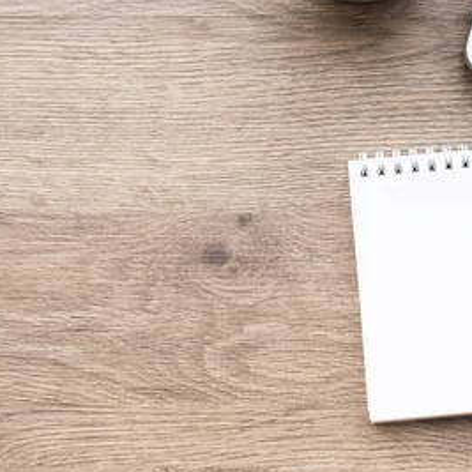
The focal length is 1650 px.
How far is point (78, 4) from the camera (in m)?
0.864
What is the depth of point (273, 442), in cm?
85.8
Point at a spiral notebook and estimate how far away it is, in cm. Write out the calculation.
Location: (448, 283)
Endpoints: (441, 149), (458, 414)
Span in the image = √((458 - 441)² + (414 - 149)²) = 266 px
True span ≈ 13.7 cm
Depth = focal length × true span / span in the image = 1650 × 13.7 / 266 = 85.0 cm
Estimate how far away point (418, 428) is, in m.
0.858
